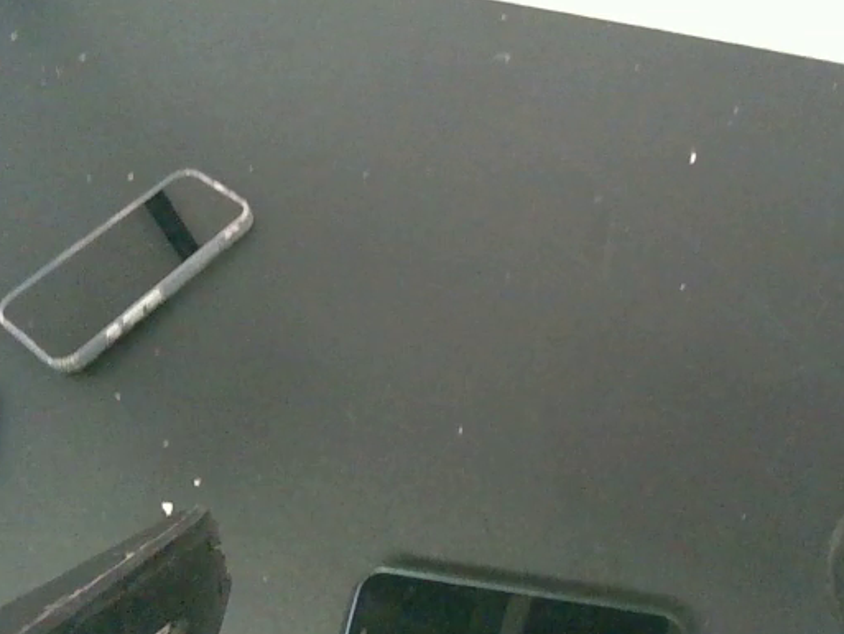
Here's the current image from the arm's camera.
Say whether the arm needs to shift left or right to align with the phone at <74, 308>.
left
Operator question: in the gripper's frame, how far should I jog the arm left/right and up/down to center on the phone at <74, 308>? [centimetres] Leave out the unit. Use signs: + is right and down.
(-27.4, 9.4)
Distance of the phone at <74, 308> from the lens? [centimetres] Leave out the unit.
39.1
